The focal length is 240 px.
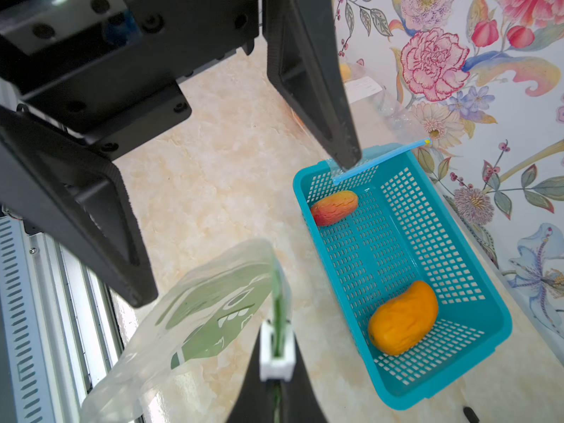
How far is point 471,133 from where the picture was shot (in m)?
0.496

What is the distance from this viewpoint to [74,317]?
1.264ft

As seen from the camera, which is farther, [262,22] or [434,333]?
[434,333]

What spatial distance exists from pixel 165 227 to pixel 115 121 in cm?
38.2

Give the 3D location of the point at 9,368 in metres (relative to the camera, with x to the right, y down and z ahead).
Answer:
(-0.400, 0.215, 0.352)

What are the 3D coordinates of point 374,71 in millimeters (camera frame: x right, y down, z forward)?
(251, -357, 633)

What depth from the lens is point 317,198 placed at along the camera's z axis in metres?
0.499

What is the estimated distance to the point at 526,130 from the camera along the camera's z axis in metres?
0.419

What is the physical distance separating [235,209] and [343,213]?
0.720ft

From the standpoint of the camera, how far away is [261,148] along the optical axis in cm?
54.9

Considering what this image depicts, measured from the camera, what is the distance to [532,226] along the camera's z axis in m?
0.470

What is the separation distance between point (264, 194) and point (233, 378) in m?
0.314

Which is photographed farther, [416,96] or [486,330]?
[416,96]

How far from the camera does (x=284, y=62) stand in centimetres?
11.3

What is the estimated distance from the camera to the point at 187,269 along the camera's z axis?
1.430 feet

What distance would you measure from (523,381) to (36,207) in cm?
73.1

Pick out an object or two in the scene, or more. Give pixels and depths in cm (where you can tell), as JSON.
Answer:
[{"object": "white slider", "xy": [277, 351], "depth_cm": 7.7}, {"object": "teal lattice basket", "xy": [499, 322], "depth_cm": 39.3}, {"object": "marbled desk", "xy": [224, 165], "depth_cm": 51.9}, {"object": "reddish fruit", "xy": [334, 207], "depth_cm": 46.3}, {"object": "zip-top bag", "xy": [206, 300]}]

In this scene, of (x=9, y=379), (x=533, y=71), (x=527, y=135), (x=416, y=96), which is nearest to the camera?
(x=9, y=379)
